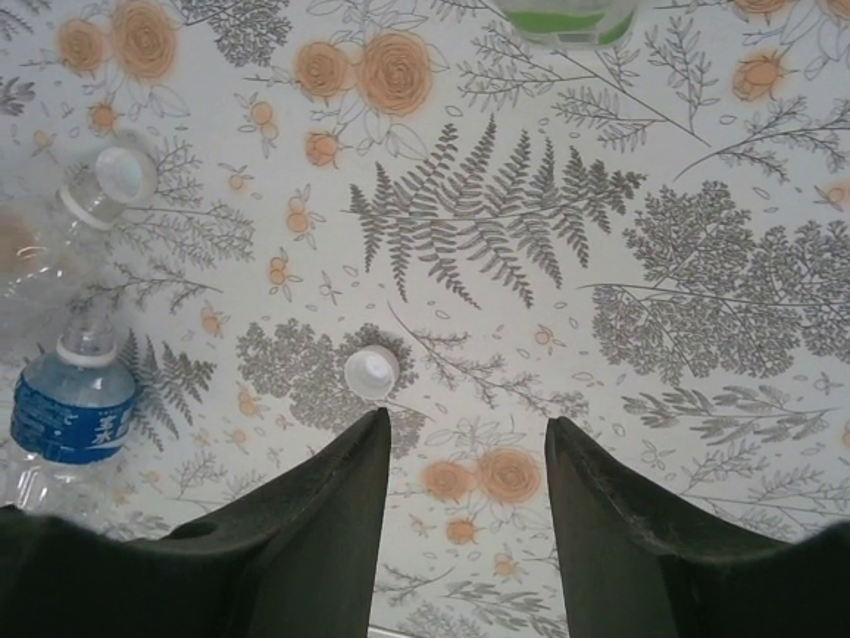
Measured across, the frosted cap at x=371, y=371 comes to 3.4 cm.
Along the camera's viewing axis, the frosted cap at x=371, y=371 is 34.2 cm out.
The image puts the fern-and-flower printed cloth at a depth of 29.6 cm.
